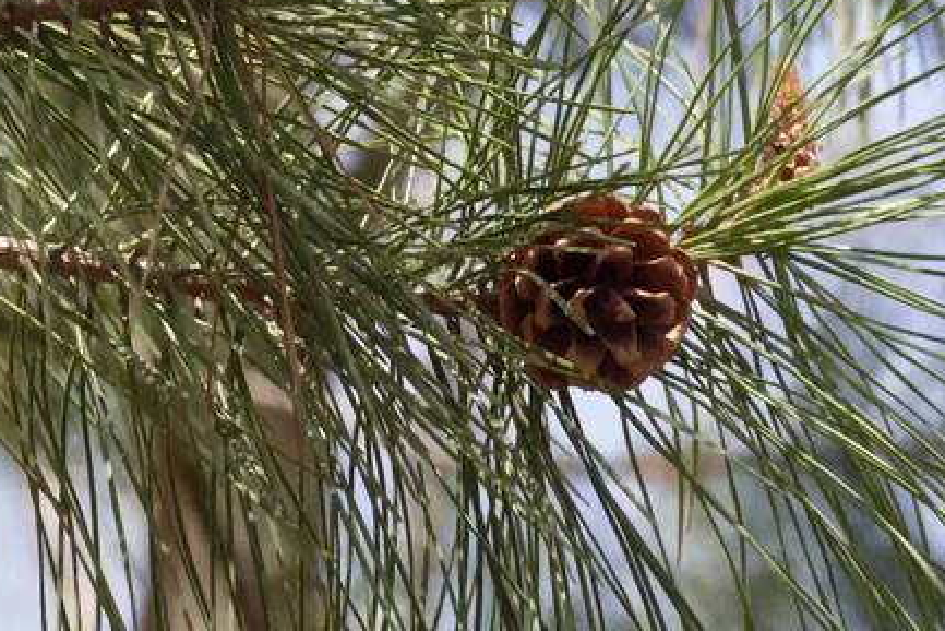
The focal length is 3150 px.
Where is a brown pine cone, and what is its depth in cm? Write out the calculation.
Position in the image: (601, 295)
Opposite edges: (529, 341), (673, 245)
Apparent size = √((673 - 529)² + (341 - 245)²) = 173 px
Real size ≈ 5.1 cm
Depth = focal length · real size / apparent size = 3150 · 5.1 / 173 = 92.9 cm
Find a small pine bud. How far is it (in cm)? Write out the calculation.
Position in the image: (788, 134)
Opposite edges: (788, 180), (791, 68)
Apparent size = √((791 - 788)² + (180 - 68)²) = 112 px
Real size ≈ 3.6 cm
Depth = focal length · real size / apparent size = 3150 · 3.6 / 112 = 101.2 cm
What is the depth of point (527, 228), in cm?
93.3
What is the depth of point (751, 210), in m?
0.973
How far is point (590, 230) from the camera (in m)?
0.912
